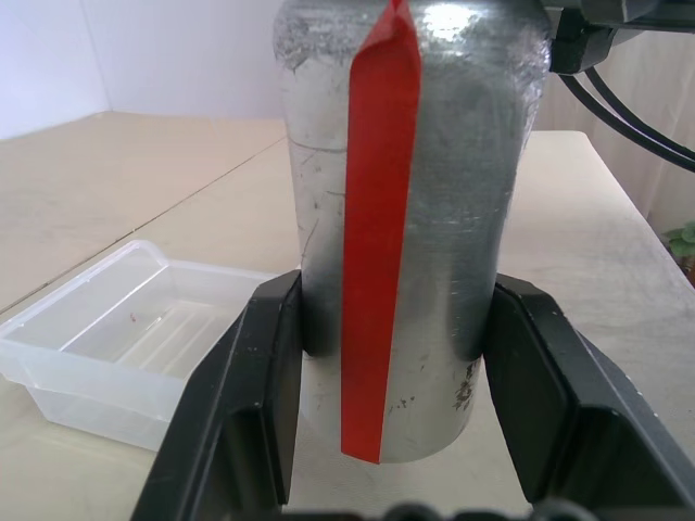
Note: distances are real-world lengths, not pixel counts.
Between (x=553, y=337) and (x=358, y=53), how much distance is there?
0.055m

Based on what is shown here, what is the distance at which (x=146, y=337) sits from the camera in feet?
0.730

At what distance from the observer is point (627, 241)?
1.027ft

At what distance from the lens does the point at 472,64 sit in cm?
6.2

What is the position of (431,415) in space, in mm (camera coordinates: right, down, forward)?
(17, 33, 91)

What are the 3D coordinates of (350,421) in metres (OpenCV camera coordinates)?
(0.000, 0.035, 0.092)

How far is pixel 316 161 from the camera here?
7.2cm

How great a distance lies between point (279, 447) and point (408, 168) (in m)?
0.048

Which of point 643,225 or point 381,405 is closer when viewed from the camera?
point 381,405

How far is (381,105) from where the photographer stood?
64 mm

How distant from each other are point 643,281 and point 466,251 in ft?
0.823

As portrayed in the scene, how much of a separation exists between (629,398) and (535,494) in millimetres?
23

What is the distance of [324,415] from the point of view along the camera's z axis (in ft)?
0.316

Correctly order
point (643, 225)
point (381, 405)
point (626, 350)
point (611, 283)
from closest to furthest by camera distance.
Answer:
point (381, 405), point (626, 350), point (611, 283), point (643, 225)

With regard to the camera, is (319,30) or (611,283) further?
(611,283)

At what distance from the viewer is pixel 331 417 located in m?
0.095

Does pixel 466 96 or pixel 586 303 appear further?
pixel 586 303

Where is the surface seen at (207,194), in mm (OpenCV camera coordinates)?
(-142, -64, 421)

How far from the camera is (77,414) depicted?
0.173m

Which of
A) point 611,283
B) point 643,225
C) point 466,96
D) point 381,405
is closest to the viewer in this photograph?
point 466,96

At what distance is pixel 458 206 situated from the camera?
0.230ft

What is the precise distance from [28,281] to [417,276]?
313 millimetres

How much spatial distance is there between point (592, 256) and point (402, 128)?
0.281 metres
